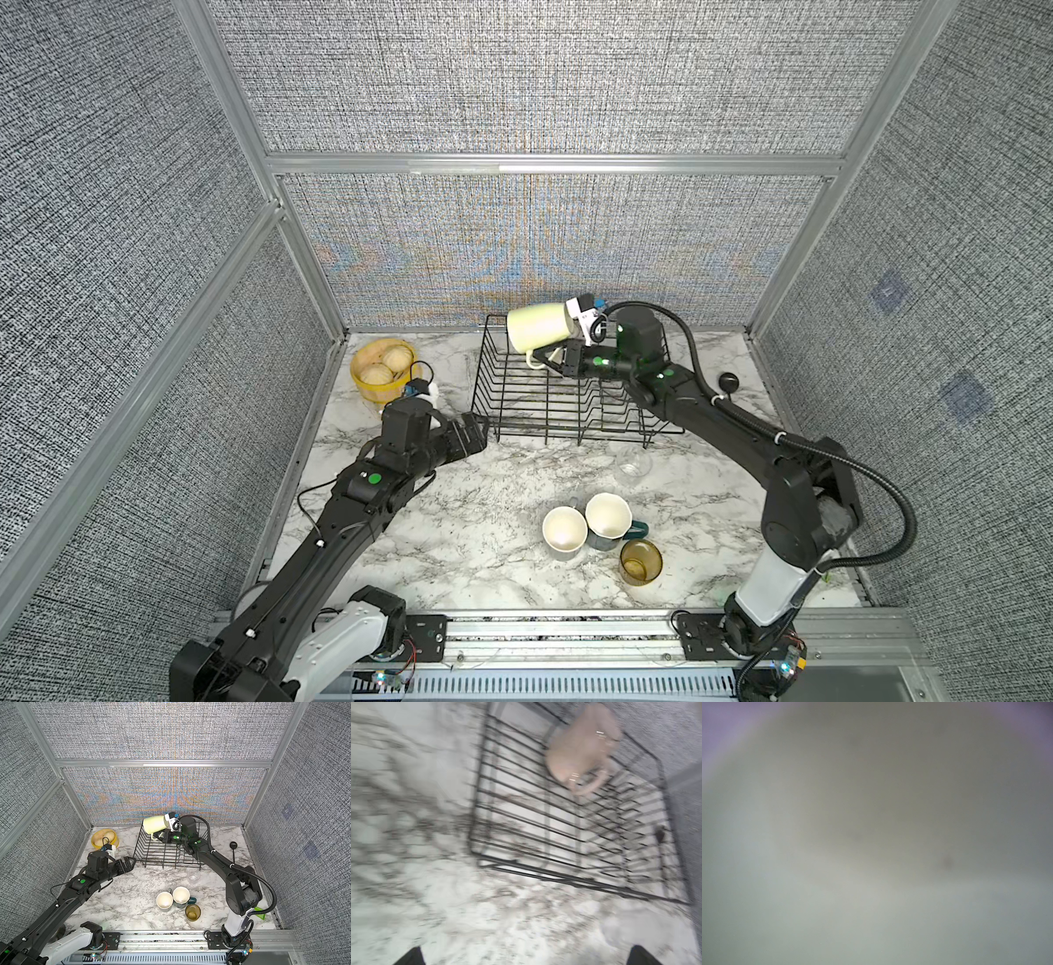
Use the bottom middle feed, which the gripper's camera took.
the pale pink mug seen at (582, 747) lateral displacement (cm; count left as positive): -10.1
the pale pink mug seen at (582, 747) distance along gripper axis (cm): 31.5
